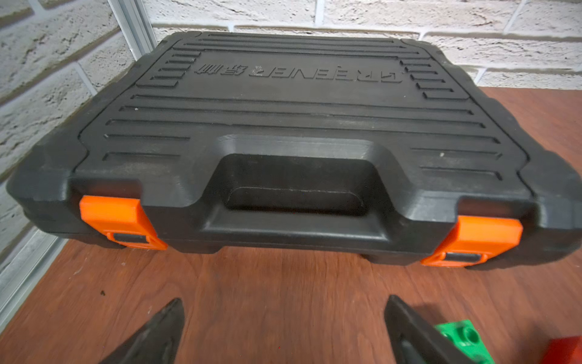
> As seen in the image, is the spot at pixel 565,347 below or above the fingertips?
below
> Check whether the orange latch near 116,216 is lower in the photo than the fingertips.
no
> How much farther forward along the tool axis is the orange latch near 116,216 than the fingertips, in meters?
0.036 meters
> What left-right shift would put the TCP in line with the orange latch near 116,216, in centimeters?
left 9.9 centimeters
